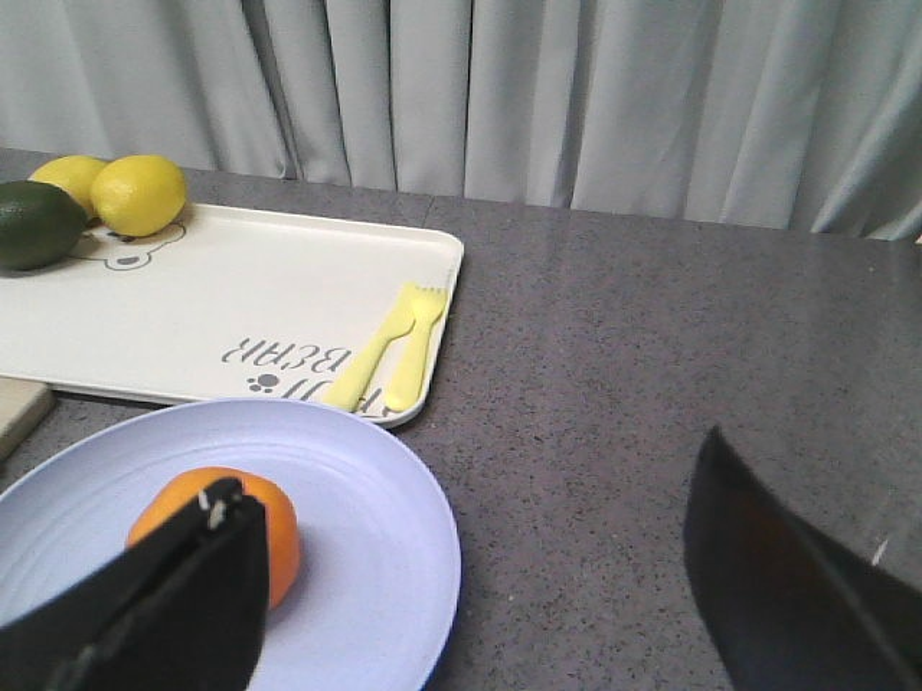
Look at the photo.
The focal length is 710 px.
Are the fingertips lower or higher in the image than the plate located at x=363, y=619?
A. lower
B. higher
B
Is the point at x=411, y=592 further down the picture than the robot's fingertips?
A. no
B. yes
B
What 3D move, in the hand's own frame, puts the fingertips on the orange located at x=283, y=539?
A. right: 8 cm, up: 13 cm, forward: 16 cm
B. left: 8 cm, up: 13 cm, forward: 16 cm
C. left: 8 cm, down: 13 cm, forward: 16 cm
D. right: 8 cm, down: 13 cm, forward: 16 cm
C
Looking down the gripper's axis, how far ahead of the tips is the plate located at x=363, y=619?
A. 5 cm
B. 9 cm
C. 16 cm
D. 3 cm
C
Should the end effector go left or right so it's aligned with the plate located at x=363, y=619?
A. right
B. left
B
